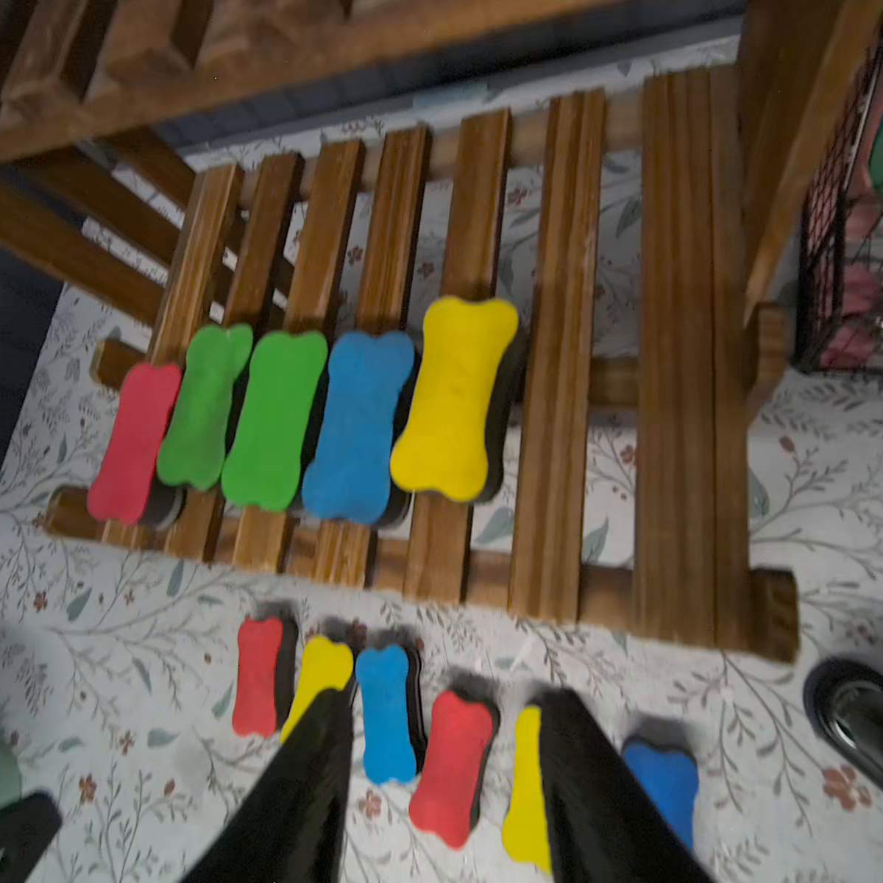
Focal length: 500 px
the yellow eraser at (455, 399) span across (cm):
3.6
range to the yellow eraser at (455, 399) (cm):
17.9
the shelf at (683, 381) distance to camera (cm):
17.3
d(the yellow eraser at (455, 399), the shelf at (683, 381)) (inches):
3.2
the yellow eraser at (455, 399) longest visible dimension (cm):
6.9
